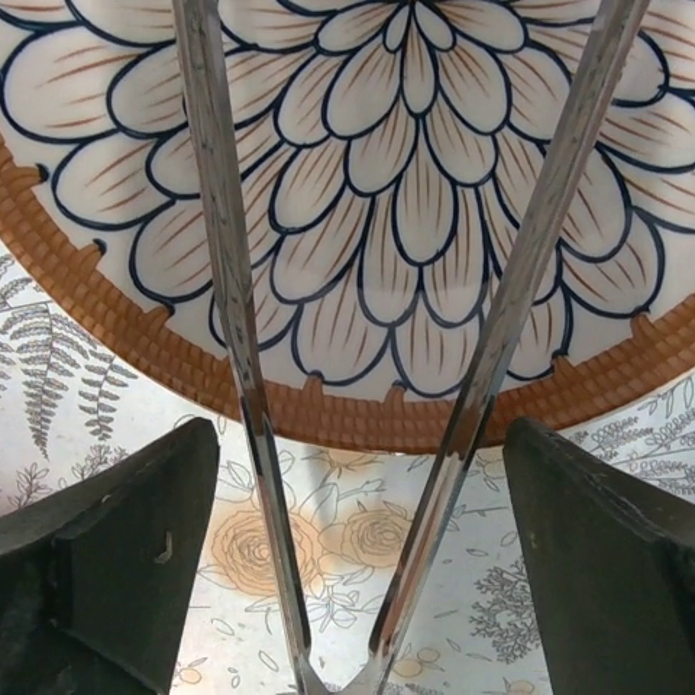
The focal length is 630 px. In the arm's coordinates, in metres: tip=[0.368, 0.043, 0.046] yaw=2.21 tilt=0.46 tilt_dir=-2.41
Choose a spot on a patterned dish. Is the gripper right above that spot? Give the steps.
Patterned dish: pixel (397, 94)
Spot straight below the gripper: (362, 411)
Gap right in the picture: about 0.008 m
Gap up in the picture: about 0.074 m
Picture right, in the arm's axes = (cos(yaw), sin(yaw)) = (cos(2.21), sin(2.21)) = (-0.597, 0.803)
Picture up, in the arm's axes = (-sin(yaw), cos(yaw)) = (-0.803, -0.597)
Move = gap right * picture right + gap up * picture up = 0.008 * (-0.597, 0.803) + 0.074 * (-0.803, -0.597) = (-0.064, -0.038) m
New position = tip + move = (0.368, 0.043) + (-0.064, -0.038) = (0.304, 0.005) m
Length of the move = sqrt((-0.064)^2 + (-0.038)^2) = 0.074 m
Lined up (within 0.02 m)? 0.074 >= 0.02, so no
